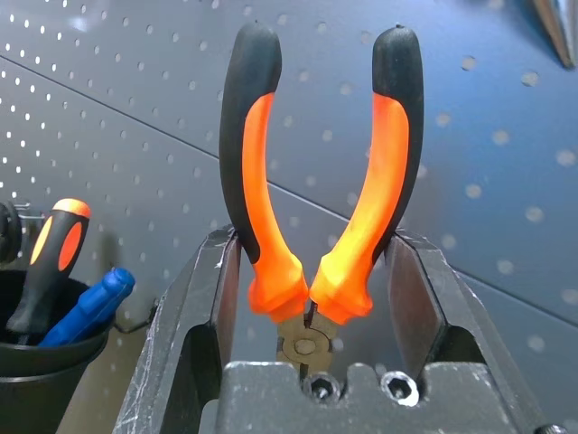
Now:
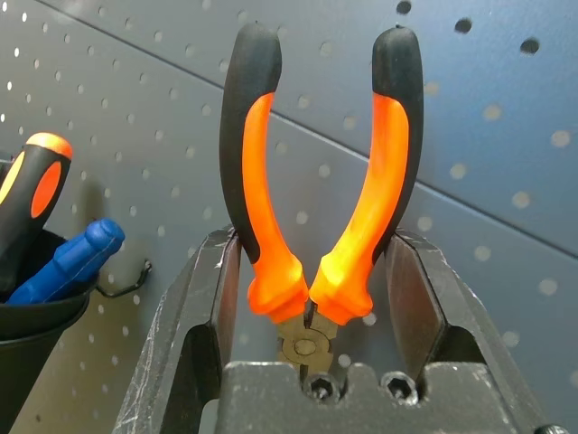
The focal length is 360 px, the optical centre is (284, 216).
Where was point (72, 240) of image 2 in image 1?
[93, 288]
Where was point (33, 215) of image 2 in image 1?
[60, 268]
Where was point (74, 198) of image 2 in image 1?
[93, 247]
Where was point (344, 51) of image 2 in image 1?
[302, 123]
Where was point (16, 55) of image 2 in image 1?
[42, 128]
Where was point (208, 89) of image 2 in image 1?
[198, 154]
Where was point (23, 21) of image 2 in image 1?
[47, 100]
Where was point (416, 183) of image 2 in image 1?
hidden
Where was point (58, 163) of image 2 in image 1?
[79, 223]
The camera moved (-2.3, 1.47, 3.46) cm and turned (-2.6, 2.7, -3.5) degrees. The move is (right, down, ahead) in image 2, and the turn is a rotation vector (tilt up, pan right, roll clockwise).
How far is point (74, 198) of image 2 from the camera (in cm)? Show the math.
In image 1: (93, 247)
Lens distortion: small
Without the rotation = (93, 247) rotated by (2.6, -2.7, 3.5) degrees = (70, 219)
Parallax in y = 219 - 198 = 21 px
Pixels from centre = 219 - 216 = 3 px
Depth = (focal length * move down - pixels from centre * move ahead) / parallax = (360 * 1.47 - 3 * 3.46) / 21 = (529.2 - 10.38) / 21 = 518.82 / 21 = 24.7 cm
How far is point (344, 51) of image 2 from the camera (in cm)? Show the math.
In image 1: (302, 123)
Lens distortion: small
Without the rotation = (302, 123) rotated by (2.6, -2.7, 3.5) degrees = (291, 106)
Parallax in y = 106 - 51 = 55 px
Pixels from centre = 106 - 216 = -110 px
Depth = (focal length * move down - pixels from centre * move ahead) / parallax = (360 * 1.47 - (-110) * 3.46) / 55 = (529.2 - (-380.6)) / 55 = 909.8 / 55 = 16.5 cm
